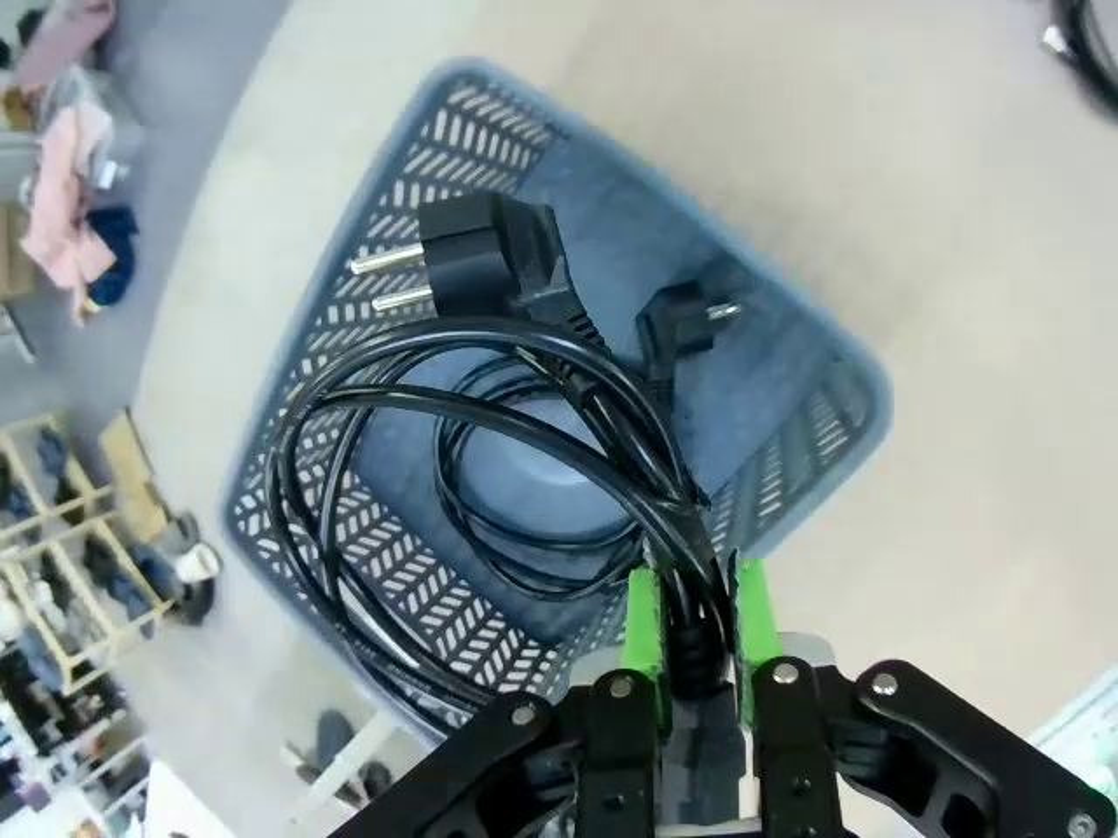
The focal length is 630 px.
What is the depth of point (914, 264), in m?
0.290
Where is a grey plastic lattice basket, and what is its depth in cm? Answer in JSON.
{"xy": [463, 152], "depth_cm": 28.1}
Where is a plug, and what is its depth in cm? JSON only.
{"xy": [682, 322], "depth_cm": 30.1}
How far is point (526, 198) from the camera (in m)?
0.350
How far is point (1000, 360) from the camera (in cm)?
28.3
